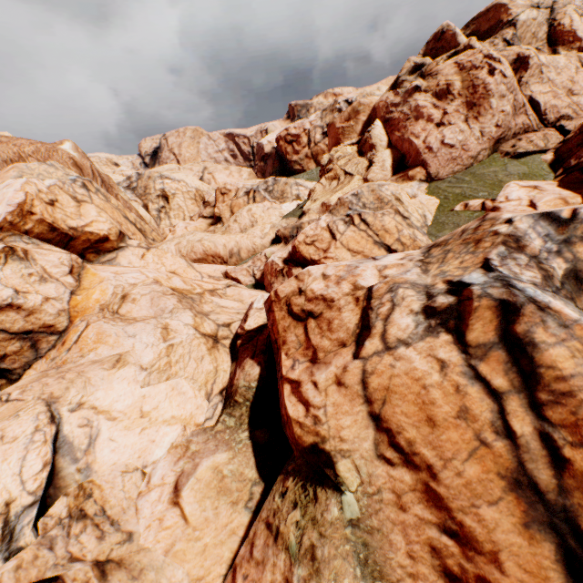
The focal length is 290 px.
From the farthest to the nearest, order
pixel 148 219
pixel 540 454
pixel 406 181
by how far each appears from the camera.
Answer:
pixel 148 219 → pixel 406 181 → pixel 540 454

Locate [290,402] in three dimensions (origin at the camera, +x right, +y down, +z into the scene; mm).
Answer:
(-32, 2606, 6863)

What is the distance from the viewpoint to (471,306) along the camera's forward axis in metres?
5.35

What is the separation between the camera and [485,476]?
4.79 metres

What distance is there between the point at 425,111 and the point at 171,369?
18.3m

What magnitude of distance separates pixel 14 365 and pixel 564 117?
27.2 m

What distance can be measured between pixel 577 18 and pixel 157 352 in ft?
89.4

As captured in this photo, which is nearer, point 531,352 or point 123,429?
point 531,352

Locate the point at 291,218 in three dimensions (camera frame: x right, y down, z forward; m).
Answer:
(-0.03, -4.74, 18.84)

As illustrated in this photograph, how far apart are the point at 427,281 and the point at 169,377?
8105mm

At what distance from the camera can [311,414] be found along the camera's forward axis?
6.42 m

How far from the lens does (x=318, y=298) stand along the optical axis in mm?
7906

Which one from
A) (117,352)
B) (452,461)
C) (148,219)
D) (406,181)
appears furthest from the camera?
(148,219)

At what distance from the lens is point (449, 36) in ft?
60.9

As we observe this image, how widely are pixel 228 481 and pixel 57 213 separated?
44.1 feet

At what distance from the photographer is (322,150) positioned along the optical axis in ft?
235

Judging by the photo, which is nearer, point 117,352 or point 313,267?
point 313,267

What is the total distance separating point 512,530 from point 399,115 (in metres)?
20.0

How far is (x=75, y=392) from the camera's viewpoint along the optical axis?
8164mm

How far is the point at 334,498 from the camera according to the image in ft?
19.1

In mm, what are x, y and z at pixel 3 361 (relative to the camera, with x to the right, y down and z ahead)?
(-10308, 2491, 10422)

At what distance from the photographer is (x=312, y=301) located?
798 cm

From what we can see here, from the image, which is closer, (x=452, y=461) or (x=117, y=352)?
(x=452, y=461)
